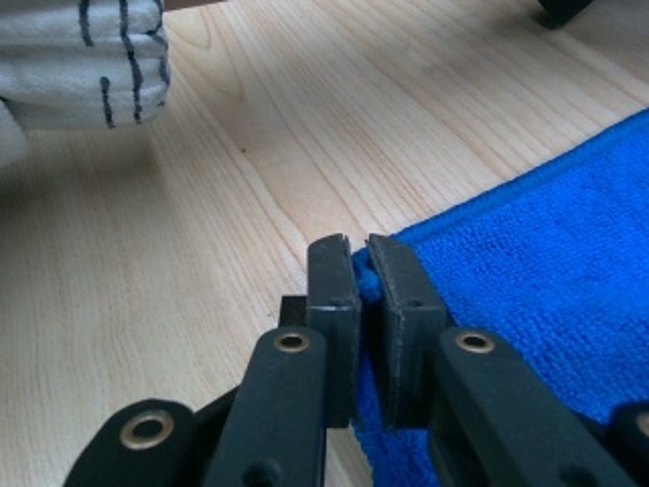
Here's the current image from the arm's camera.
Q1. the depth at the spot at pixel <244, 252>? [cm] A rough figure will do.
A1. 14

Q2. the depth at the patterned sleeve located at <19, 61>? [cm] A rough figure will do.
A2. 11

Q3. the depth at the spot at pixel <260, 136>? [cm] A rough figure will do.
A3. 16

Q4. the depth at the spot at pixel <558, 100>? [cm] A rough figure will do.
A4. 16

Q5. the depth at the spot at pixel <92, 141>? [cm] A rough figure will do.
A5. 17

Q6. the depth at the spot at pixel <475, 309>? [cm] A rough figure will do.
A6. 10

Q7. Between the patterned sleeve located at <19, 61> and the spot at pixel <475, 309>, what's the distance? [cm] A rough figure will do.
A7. 13

